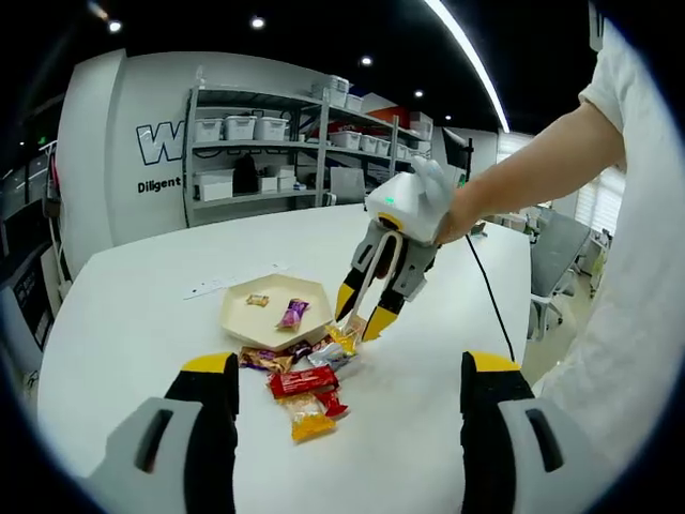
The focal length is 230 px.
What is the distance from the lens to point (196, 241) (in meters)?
0.714

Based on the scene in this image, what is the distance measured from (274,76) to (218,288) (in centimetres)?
305.6

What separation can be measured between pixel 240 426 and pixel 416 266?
282 millimetres

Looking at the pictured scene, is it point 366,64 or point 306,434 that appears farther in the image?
point 366,64

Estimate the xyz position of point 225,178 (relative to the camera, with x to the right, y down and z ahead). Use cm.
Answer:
(-118.6, -75.8, 187.6)

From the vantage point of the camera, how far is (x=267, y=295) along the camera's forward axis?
1.463 ft

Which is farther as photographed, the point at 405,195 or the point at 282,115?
the point at 282,115

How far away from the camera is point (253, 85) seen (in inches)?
80.48

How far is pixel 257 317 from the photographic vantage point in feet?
1.246

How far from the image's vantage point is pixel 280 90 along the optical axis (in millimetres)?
2311

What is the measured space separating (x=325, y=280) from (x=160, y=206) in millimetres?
2455

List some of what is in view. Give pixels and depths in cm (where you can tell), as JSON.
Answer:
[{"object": "white table", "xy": [139, 311]}, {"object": "beige hexagonal tray", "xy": [253, 321], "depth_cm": 36.6}, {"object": "packet", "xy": [344, 339], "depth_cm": 25.8}]

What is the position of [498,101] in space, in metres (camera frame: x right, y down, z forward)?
(2.756, -2.835, 2.693)

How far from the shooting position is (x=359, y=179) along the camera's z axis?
289.2 centimetres

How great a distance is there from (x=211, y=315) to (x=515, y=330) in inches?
24.91

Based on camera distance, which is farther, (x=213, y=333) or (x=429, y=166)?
(x=213, y=333)

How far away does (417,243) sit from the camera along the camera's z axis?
24.0 cm

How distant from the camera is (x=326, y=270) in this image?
59.3cm
